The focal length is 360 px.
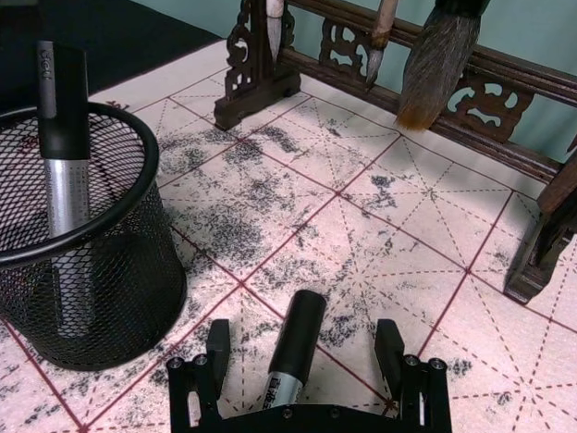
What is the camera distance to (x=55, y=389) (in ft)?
0.55

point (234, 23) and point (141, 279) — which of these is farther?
point (234, 23)

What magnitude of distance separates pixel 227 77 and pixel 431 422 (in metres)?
0.27

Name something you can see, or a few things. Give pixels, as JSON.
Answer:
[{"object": "water-based marker", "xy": [290, 359]}]

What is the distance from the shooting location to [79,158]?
15.1 centimetres

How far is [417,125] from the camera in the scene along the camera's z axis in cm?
22.2

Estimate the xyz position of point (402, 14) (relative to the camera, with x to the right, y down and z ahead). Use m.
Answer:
(0.097, -0.171, 0.304)

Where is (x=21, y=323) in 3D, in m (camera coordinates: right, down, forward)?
(-0.104, 0.042, 0.141)

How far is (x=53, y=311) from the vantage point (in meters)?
0.14

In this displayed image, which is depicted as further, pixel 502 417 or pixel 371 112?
pixel 371 112

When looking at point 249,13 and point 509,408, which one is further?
point 249,13

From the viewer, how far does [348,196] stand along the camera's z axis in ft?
0.87

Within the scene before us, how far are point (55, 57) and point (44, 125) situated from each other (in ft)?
0.09

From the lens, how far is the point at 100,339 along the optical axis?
159 millimetres

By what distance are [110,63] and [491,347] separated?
16.37 inches

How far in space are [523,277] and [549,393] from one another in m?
0.06

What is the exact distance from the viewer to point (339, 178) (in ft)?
0.91

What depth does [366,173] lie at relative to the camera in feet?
0.93
